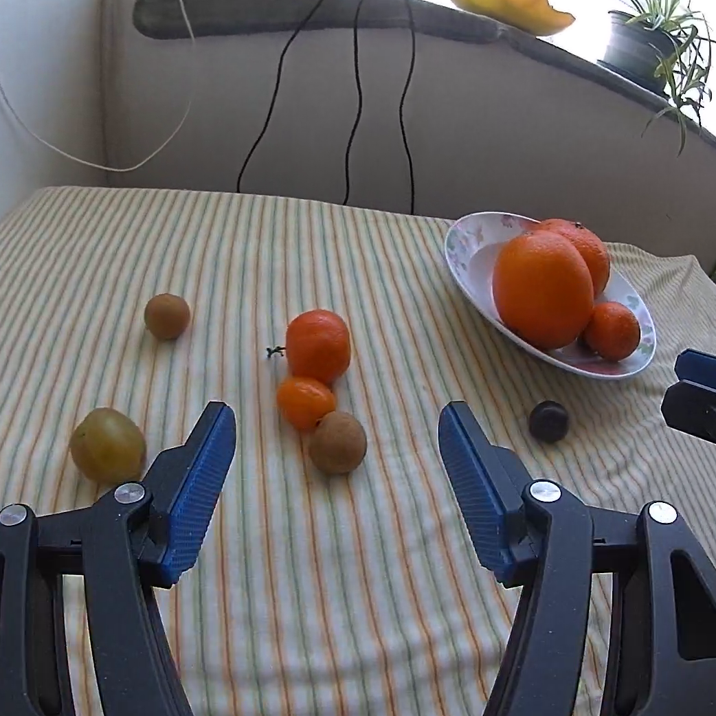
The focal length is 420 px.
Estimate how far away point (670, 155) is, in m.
0.497
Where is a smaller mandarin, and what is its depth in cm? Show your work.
Location: (305, 402)
Endpoints: (284, 419), (321, 383)
Size in the image = √((321 - 284)² + (419 - 383)²) = 52 px
Real size ≈ 2.4 cm
Depth = focal length × real size / size in the image = 420 × 2.4 / 52 = 19.4 cm
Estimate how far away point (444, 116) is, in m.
0.465
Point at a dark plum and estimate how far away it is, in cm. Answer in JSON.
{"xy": [549, 421], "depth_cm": 19.9}
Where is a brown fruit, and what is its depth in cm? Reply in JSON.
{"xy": [337, 442], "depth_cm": 16.7}
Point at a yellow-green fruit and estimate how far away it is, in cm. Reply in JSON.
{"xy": [107, 445], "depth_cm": 13.9}
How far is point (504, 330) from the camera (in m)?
0.217
